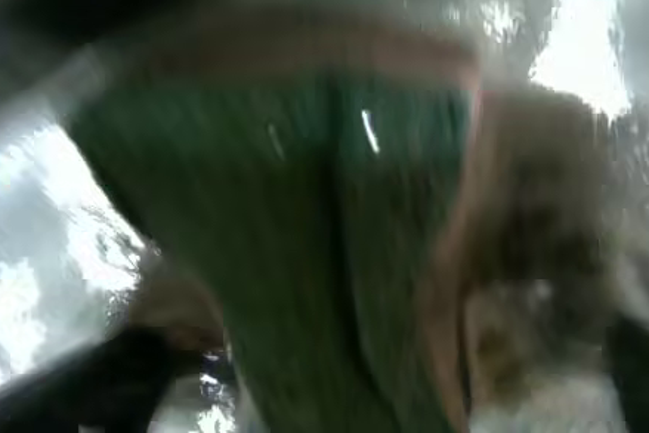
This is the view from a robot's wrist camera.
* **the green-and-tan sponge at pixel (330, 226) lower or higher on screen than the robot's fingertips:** higher
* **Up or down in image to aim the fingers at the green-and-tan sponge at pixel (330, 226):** up
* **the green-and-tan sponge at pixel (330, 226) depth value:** 0.084 metres
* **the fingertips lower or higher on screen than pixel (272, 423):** higher
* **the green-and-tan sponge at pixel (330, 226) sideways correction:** left 0.009 metres
